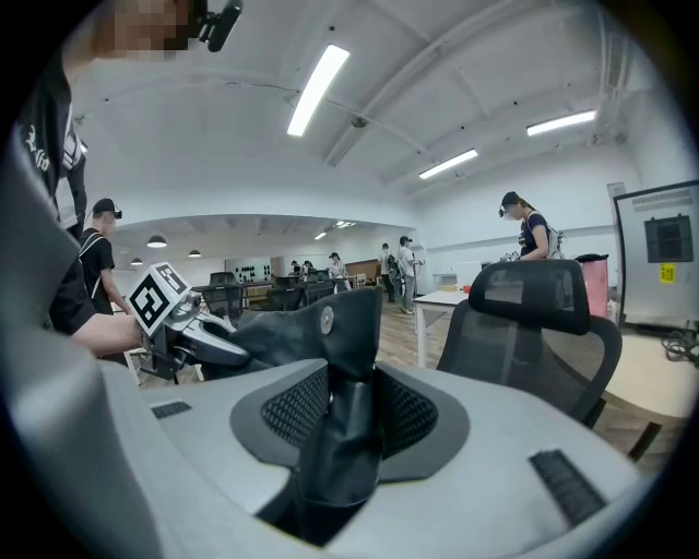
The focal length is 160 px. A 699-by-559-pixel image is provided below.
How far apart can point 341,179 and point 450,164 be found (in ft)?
7.600

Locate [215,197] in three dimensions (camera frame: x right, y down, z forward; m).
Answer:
(-2.297, -1.300, 2.180)

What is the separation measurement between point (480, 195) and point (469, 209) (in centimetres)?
43.0

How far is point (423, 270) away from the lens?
4892 millimetres

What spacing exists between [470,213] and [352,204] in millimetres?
2991

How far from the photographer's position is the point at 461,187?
3536 mm

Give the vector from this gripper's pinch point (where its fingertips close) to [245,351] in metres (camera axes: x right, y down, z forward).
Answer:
(-0.147, 0.060, 0.096)

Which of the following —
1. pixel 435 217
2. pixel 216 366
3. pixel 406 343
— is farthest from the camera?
pixel 435 217

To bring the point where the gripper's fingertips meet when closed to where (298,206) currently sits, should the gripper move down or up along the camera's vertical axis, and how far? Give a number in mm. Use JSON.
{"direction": "up", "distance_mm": 1339}

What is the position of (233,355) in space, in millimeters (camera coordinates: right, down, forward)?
(-162, 113, 184)

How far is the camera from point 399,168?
3.632m

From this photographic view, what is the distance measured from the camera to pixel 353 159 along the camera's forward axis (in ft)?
10.728

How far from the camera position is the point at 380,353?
1947 mm

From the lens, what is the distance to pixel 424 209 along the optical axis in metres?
4.578

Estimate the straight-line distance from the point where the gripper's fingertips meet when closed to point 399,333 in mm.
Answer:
2663

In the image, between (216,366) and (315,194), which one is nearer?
(216,366)

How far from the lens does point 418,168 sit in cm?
331.1

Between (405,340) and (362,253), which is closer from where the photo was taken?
(405,340)

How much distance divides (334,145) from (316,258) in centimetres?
327.0

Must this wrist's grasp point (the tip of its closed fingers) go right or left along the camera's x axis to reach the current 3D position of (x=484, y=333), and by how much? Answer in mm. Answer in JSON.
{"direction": "right", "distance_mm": 426}

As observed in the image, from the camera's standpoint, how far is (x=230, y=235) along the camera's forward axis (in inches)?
185.42

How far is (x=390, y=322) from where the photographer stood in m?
3.053

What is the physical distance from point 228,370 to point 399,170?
15.197ft

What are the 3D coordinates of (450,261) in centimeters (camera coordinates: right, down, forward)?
(277.3, -33.1, 415.3)

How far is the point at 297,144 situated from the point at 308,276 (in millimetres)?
2637

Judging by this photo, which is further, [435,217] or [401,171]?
[435,217]

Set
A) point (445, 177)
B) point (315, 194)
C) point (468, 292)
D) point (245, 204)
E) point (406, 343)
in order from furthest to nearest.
point (445, 177) > point (315, 194) > point (245, 204) > point (406, 343) > point (468, 292)
